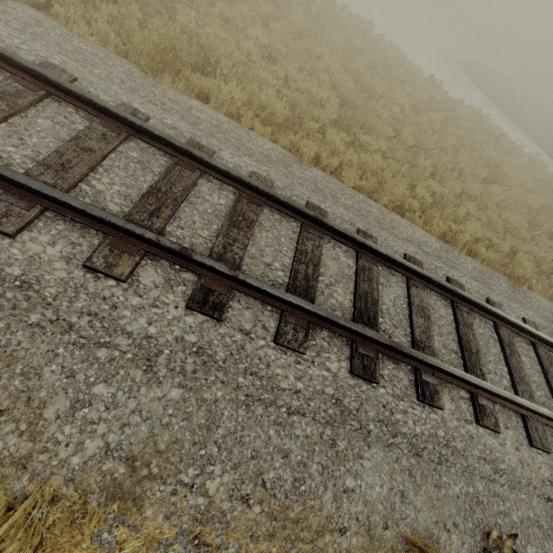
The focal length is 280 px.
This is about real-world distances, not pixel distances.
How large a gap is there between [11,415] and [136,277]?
4.40 feet

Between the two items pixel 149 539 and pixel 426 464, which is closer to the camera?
pixel 149 539

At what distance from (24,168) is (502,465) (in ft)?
21.4

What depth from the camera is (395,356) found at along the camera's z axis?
352 cm

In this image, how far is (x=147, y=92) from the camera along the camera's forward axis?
4473 mm

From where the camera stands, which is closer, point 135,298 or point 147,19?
point 135,298

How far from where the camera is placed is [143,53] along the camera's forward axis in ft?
15.3

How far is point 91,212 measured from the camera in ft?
8.64

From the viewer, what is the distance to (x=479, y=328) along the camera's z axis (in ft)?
15.5

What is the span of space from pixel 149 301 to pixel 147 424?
1.07 metres

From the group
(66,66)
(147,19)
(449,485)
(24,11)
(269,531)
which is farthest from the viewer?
(147,19)

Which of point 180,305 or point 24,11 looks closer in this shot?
point 180,305

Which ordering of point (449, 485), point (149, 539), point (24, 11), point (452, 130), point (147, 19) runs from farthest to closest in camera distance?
point (452, 130) → point (147, 19) → point (24, 11) → point (449, 485) → point (149, 539)

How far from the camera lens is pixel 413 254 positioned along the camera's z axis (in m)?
5.06

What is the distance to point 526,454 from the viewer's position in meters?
3.71

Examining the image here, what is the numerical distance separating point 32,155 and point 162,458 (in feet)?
10.8

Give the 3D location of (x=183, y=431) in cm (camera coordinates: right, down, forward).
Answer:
(-80, 134, 239)

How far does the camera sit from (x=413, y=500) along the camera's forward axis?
2.91m

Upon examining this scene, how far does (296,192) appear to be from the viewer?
14.9ft

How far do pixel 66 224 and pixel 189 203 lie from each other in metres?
1.30

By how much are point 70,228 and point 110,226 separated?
357 millimetres

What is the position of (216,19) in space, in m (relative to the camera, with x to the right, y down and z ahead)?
(-1.57, -6.73, 7.24)
